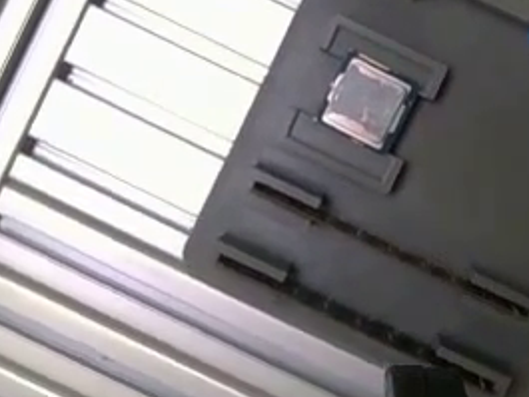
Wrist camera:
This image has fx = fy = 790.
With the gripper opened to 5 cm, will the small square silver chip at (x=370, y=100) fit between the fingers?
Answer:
yes
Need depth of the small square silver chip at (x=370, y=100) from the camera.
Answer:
35 cm
